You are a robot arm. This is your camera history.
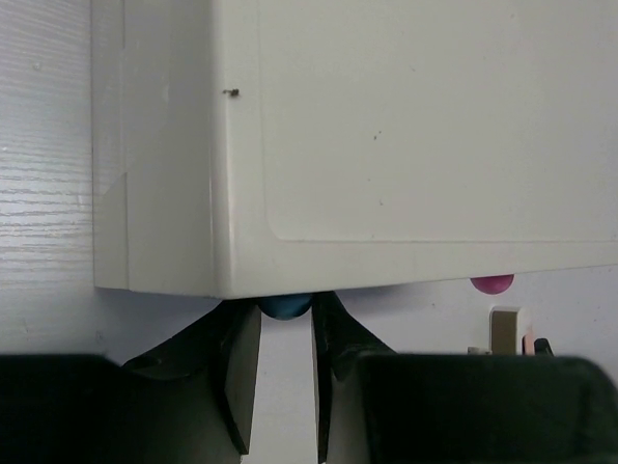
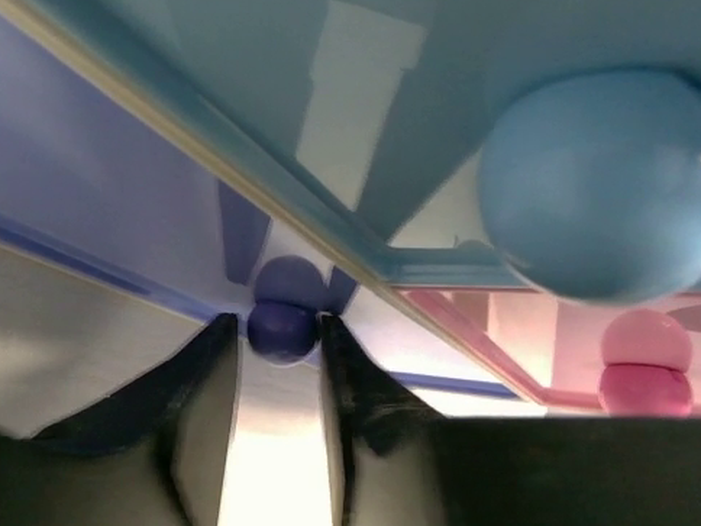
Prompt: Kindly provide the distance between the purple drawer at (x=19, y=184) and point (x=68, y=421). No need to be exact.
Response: My estimate is 2 inches.

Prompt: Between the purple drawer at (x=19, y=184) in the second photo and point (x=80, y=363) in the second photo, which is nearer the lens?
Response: It's the purple drawer at (x=19, y=184) in the second photo.

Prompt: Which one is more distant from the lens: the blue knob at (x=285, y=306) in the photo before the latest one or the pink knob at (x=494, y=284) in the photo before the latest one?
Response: I think the pink knob.

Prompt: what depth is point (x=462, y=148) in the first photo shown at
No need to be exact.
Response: Depth: 5 inches.

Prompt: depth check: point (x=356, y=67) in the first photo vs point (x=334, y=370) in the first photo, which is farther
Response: Point (x=356, y=67) in the first photo is more distant.

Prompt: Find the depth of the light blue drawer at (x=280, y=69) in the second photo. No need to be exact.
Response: The light blue drawer at (x=280, y=69) in the second photo sits about 3 inches away.

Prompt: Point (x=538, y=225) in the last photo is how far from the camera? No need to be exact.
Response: 3 inches from the camera.

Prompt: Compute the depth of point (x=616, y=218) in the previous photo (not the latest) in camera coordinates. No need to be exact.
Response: 7 inches.

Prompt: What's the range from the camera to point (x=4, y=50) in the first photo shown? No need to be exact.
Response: 7 inches, roughly.

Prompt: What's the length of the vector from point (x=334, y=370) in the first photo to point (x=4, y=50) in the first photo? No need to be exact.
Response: Around 9 inches.

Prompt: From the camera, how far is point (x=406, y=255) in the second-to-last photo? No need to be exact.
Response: About 4 inches from the camera.

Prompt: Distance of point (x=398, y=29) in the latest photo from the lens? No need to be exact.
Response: 3 inches or so.

